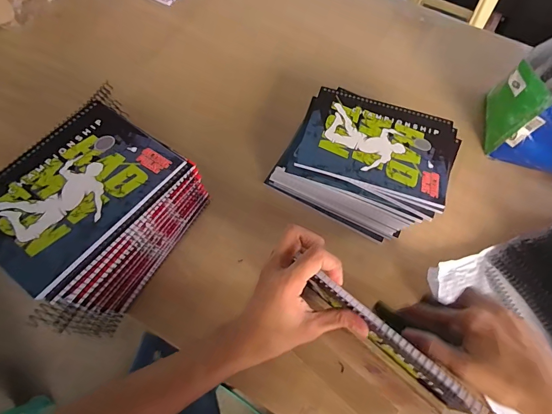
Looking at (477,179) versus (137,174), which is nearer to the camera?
(137,174)

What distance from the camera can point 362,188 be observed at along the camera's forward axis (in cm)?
45.5

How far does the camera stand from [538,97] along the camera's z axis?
50.6 centimetres

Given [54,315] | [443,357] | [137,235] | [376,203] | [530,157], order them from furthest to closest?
[530,157], [376,203], [137,235], [54,315], [443,357]

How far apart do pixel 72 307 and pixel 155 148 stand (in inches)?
7.42

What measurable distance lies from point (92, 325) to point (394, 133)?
0.45 meters

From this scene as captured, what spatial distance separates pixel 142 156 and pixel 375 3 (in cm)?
66.3

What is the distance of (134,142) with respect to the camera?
1.336 ft

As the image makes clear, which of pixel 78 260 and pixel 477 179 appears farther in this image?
pixel 477 179

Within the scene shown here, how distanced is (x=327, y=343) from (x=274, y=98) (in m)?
0.47

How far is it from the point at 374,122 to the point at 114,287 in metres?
0.40

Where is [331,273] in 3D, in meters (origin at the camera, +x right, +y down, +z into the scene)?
(0.050, 0.059, 0.310)

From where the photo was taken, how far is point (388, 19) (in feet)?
2.54

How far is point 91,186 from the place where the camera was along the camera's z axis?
1.233ft

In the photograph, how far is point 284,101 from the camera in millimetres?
695

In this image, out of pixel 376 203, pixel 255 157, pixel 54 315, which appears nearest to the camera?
pixel 54 315

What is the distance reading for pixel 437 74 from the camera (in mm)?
754

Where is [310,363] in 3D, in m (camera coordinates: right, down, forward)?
(0.041, 0.190, 0.421)

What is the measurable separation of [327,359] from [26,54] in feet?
3.13

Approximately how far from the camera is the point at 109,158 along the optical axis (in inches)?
15.66

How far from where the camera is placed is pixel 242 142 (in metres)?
0.69

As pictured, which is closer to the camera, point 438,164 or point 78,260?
point 78,260

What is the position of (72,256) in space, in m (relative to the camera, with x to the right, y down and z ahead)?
(-0.198, 0.048, 0.337)
